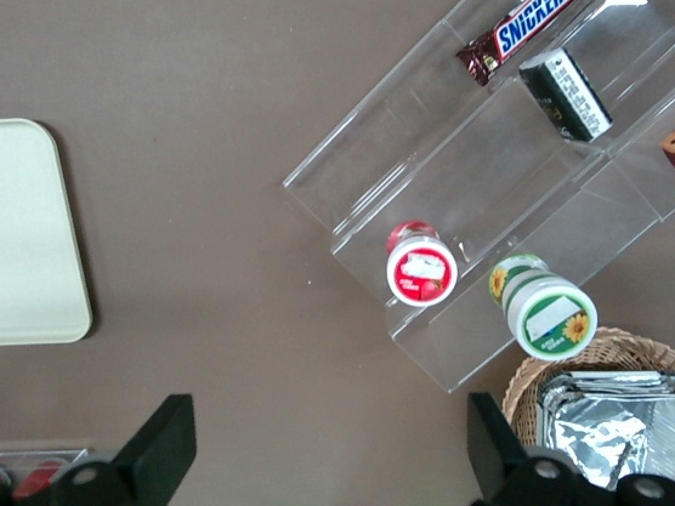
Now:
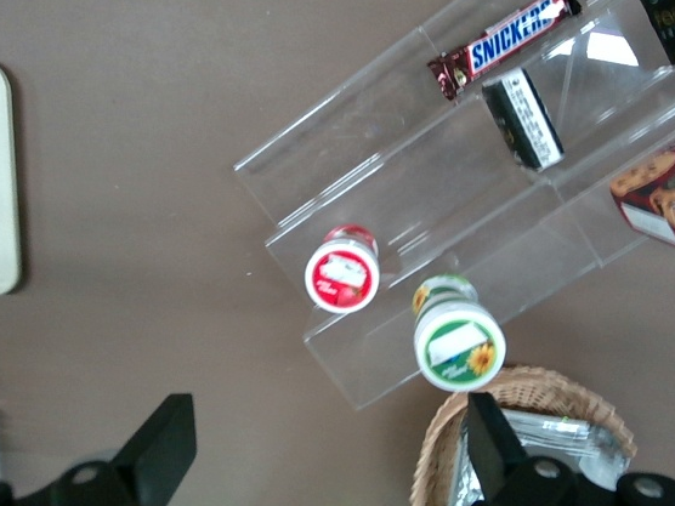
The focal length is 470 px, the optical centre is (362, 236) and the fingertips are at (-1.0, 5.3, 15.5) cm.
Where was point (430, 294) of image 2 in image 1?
[509, 274]
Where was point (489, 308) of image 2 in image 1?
[569, 279]
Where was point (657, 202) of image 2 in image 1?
out of view
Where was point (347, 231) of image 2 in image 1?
[411, 227]
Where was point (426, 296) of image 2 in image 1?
[505, 277]
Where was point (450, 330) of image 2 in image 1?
[544, 306]
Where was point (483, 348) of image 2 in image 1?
[577, 318]
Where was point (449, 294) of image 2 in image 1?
[531, 272]
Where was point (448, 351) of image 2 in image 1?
[545, 325]
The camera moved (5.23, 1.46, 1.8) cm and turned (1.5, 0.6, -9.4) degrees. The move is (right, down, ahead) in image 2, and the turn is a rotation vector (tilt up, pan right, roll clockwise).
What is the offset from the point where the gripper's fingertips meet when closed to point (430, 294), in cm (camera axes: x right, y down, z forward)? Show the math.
In image 1: (509, 274)
Lens distortion: small
Without the rotation = (509, 274) rotated by (-1.5, -0.6, 9.4) degrees = (495, 309)
Shift in x = 495 - 430 = 65 px
Pixels from centre = 495 - 362 = 133 px
Depth = (focal length * move right - pixels from centre * move ahead) / shift = (470 * 5.23 - 133 * 1.8) / 65 = (2458.1 - 239.4) / 65 = 2218.7 / 65 = 34.1 cm
Right of the camera = (x - centre x) * depth / focal length = (430 - 362) * 34.1 / 470 = 4.9 cm
Down from the camera = (y - centre y) * depth / focal length = (294 - 236) * 34.1 / 470 = 4.2 cm
From the fingertips = (right, down, depth) - fingertips = (4.9, 4.2, 34.1) - (-1.0, 5.3, 15.5) = (5.9, -1.1, 18.6) cm
Between the fingers? no
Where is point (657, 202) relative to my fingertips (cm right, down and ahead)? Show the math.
In image 1: out of view, so can't triangulate
Depth by eye ~ 28.2 cm
Right of the camera ~ 17.9 cm
Down from the camera ~ -2.1 cm
From the fingertips = (right, down, depth) - fingertips = (17.9, -2.1, 28.2) - (-1.0, 5.3, 15.5) = (18.9, -7.4, 12.7) cm
Between the fingers? no
